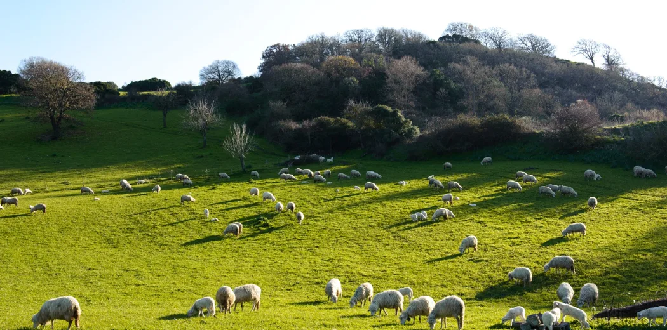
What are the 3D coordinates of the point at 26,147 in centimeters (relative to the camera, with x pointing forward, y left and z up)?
(6519, 4186, 239)

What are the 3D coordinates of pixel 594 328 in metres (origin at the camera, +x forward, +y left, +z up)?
(12.77, -6.98, -4.38)

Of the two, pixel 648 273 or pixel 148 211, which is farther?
pixel 148 211

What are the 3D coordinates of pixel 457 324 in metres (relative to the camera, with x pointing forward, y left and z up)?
(14.48, -3.77, -4.85)

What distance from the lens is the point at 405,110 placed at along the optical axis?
249 feet

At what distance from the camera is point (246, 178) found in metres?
47.0

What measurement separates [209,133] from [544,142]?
1917 inches

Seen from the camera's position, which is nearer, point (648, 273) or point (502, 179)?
point (648, 273)

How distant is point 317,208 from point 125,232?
1267 cm

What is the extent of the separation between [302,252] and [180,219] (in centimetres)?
1119

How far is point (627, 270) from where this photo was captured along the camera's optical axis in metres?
20.2

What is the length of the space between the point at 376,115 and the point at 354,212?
108 feet

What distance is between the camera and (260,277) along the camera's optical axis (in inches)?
852

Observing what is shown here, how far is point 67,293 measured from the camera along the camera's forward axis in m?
20.0

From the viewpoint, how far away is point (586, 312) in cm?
1596

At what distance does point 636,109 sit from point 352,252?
73.0 m

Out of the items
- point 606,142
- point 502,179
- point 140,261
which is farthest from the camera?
point 606,142

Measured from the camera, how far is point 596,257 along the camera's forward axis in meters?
21.7

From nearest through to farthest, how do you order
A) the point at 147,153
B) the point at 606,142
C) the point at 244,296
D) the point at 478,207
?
the point at 244,296 < the point at 478,207 < the point at 606,142 < the point at 147,153

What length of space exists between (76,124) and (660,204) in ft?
253

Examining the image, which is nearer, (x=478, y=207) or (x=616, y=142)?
(x=478, y=207)

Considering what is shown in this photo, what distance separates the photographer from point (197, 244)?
2716 centimetres

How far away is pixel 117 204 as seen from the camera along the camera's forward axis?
36375 millimetres
